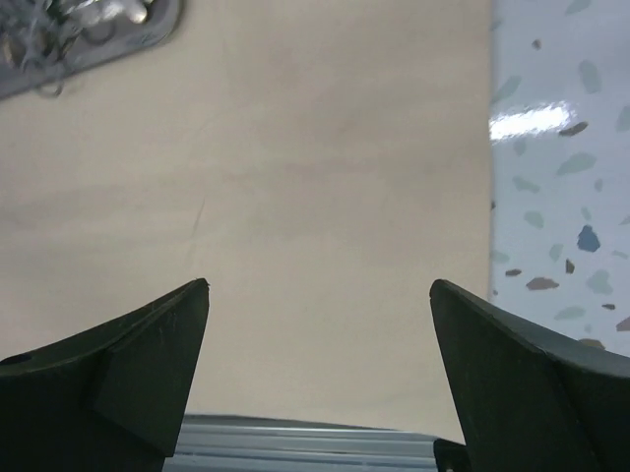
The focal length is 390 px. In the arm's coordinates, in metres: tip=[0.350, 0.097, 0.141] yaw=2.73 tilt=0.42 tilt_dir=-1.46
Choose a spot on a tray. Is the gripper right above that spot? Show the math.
Tray: at (89, 29)
Where the gripper would land: (364, 174)
Gap right in the picture ≈ -0.179 m
Gap up in the picture ≈ 0.087 m
Picture right, in the arm's axes = (cos(yaw), sin(yaw)) = (cos(2.73), sin(2.73)) = (-0.916, 0.400)
Picture up, in the arm's axes = (-sin(yaw), cos(yaw)) = (-0.400, -0.916)
Move = gap right · picture right + gap up · picture up = -0.179 · (-0.916, 0.400) + 0.087 · (-0.400, -0.916) = (0.129, -0.151) m
Goal = tip + move = (0.350, 0.097) + (0.129, -0.151) = (0.479, -0.054) m
Distance to move = √(0.129² + (-0.151)²) = 0.199 m
Lined up (within 0.02 m)? 0.199 ≥ 0.02, so no
